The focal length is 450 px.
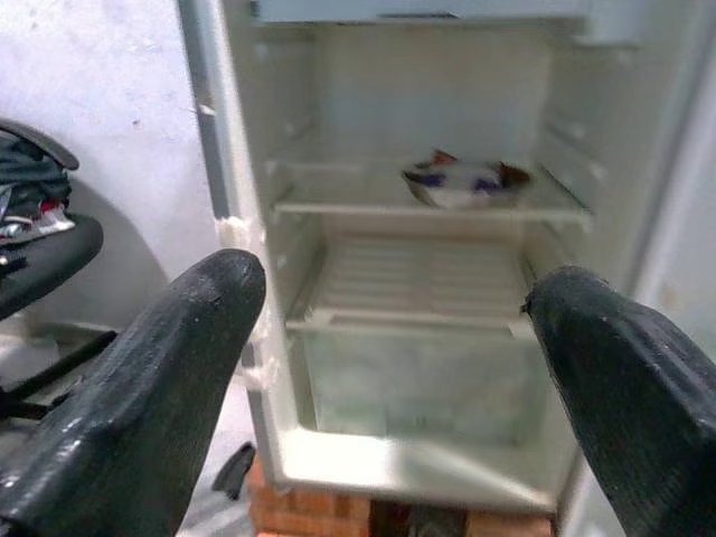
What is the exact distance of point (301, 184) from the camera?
57.3 cm

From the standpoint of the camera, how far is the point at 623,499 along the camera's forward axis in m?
0.072

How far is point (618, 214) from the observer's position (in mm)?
470

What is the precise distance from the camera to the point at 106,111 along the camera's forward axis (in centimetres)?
95.7

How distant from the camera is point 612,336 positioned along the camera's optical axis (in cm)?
7.3

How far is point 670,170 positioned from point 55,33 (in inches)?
42.70

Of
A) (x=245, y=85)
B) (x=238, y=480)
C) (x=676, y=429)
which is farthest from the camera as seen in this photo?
(x=238, y=480)

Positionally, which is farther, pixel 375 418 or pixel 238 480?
pixel 238 480

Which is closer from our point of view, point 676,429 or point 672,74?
point 676,429

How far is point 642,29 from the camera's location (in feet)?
1.391

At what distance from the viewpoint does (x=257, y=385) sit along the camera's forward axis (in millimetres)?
586

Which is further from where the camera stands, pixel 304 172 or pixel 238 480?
pixel 238 480

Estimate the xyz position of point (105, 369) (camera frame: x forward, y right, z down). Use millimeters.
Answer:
(60, -34, 14)

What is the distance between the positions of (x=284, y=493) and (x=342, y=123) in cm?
62.4

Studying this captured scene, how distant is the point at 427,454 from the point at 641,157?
1.662 feet

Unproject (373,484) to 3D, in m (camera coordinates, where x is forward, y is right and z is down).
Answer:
(0.665, 0.024, 0.326)

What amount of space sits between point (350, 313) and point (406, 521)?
0.478 meters

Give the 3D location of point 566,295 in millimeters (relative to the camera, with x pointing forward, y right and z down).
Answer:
(89, 42, 6)

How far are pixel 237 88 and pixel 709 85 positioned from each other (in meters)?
0.405

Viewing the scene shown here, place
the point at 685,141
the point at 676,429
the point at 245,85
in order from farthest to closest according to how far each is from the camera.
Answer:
1. the point at 245,85
2. the point at 685,141
3. the point at 676,429

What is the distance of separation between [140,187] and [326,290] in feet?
1.970

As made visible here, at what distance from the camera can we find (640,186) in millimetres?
434

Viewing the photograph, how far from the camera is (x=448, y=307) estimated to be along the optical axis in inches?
24.74
